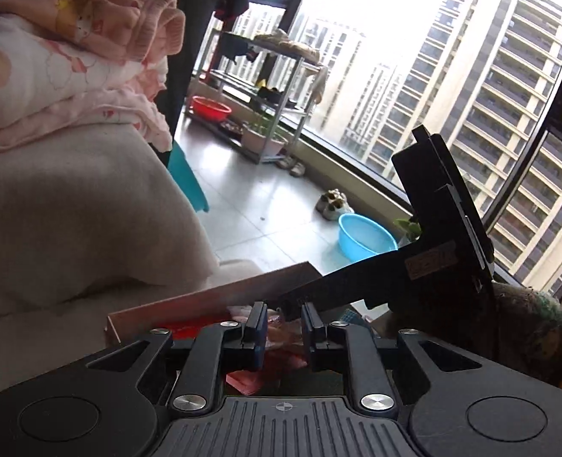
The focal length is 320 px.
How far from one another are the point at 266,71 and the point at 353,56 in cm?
73.4

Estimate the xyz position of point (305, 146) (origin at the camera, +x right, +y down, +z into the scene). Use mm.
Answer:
(169, -575, 2203)

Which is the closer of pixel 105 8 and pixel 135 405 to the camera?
pixel 135 405

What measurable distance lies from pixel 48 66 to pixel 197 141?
6.687 feet

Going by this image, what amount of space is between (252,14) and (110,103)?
9.283 ft

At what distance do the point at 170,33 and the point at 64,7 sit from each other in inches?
5.70

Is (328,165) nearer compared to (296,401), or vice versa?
(296,401)

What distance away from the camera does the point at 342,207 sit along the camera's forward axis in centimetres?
181.7

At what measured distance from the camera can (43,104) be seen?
0.17 m

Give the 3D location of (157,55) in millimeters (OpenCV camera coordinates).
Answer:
(-141, -198, 308)

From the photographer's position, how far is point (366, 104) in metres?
2.04

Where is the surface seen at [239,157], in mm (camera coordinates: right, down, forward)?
(-275, -473, 2091)

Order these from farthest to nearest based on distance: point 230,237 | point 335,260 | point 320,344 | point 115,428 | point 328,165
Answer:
point 328,165, point 335,260, point 230,237, point 320,344, point 115,428

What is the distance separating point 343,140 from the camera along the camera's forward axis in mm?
2207

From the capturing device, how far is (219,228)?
4.465 ft

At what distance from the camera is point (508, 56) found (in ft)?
4.58

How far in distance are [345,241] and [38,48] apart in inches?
58.55

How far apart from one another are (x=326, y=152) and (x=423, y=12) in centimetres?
123.4

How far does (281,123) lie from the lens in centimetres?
229.8

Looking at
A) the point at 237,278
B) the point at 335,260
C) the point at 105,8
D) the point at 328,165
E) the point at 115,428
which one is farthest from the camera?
the point at 328,165

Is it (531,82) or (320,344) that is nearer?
(320,344)

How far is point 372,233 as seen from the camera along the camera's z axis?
169.8cm

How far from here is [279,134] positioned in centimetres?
228.5
